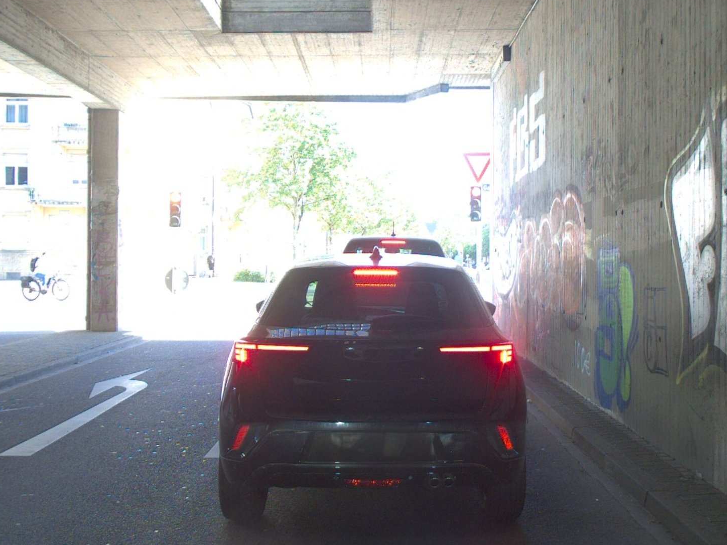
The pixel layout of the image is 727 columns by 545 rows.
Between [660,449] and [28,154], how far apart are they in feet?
157

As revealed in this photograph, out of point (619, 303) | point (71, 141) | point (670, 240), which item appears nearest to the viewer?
point (670, 240)

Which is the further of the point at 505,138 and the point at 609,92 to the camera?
the point at 505,138

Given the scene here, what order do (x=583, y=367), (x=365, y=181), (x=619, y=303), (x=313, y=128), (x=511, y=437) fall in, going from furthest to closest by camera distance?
(x=365, y=181) > (x=313, y=128) > (x=583, y=367) > (x=619, y=303) > (x=511, y=437)

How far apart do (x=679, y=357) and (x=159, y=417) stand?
4.82 metres

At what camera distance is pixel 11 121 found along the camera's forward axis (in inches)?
1915

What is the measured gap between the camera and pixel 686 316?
229 inches

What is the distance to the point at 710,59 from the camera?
534 centimetres

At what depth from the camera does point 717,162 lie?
5.28m

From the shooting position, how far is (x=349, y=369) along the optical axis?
4257 mm

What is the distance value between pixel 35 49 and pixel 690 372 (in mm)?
9911

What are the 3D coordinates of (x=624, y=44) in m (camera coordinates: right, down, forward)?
(2.37, -1.98, 7.25)

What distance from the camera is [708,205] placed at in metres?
5.43

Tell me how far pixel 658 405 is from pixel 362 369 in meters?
3.23

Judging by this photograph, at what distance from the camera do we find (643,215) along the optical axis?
22.0 feet

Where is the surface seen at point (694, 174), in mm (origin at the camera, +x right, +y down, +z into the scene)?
(2345, -666, 5633)

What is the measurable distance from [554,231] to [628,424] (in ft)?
12.1

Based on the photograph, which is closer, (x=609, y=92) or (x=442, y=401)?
(x=442, y=401)

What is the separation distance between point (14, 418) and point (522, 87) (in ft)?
27.4

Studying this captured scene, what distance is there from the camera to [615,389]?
24.8 ft

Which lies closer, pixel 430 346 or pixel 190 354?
pixel 430 346

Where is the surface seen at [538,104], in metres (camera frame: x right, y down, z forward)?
(2.45, -2.25, 11.23)

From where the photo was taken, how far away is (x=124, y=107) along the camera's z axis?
15.8m
